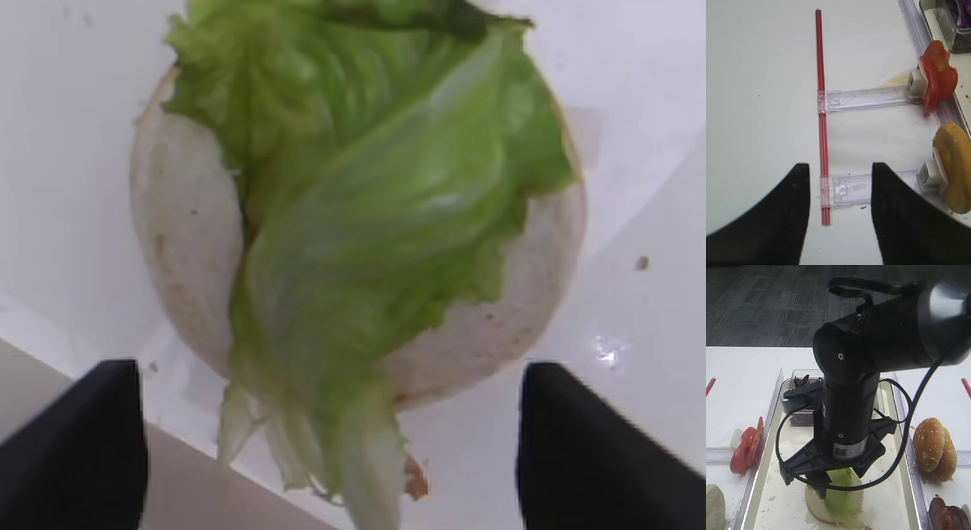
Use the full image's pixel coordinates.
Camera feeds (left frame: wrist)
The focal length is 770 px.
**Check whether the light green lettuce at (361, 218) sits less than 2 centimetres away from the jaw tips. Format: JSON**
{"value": false}

